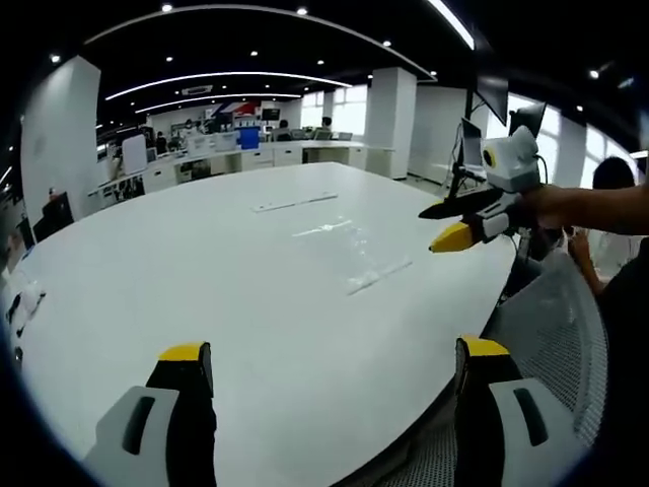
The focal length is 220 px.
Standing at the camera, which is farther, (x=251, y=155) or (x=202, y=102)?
(x=202, y=102)

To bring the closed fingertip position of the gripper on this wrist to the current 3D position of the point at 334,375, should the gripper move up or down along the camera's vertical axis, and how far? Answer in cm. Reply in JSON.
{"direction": "down", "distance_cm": 9.3}

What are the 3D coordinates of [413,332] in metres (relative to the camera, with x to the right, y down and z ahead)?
(0.112, 0.119, 0.259)

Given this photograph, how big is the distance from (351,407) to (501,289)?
0.376 m

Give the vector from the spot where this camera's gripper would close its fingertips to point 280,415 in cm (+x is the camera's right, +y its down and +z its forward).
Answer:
(-4.7, 11.7, 3.3)

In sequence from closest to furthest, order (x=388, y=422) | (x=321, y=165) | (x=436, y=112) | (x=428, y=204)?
(x=388, y=422), (x=428, y=204), (x=321, y=165), (x=436, y=112)

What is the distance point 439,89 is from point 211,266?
18.286ft

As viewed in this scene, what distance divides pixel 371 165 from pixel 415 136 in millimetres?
1810

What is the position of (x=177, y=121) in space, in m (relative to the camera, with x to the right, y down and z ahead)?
(-4.648, -3.764, 4.490)

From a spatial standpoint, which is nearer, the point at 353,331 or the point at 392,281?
the point at 353,331

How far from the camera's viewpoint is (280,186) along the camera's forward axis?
2.678 ft

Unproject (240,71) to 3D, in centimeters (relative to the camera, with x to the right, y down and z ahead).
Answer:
(-220.8, -426.8, 365.4)

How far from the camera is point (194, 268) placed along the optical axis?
13.45 inches

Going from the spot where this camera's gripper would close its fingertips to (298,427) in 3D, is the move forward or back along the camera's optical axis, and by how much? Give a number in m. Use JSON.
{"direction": "forward", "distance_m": 0.023}

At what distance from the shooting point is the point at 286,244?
438mm

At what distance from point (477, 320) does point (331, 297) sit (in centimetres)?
24.2

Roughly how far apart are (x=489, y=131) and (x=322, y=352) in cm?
501.5

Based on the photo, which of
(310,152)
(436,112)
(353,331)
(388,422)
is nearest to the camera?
(388,422)

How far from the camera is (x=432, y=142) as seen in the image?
4204 mm

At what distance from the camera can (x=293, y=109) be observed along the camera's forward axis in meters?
5.872

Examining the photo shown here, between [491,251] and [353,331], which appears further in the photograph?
[491,251]

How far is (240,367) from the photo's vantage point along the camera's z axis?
0.653 feet

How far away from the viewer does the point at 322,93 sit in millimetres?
5424

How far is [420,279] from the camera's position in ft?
1.186

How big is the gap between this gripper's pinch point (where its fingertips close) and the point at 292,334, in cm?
14.8

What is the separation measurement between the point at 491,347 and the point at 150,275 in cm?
48.6

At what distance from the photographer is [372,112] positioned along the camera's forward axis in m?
4.016
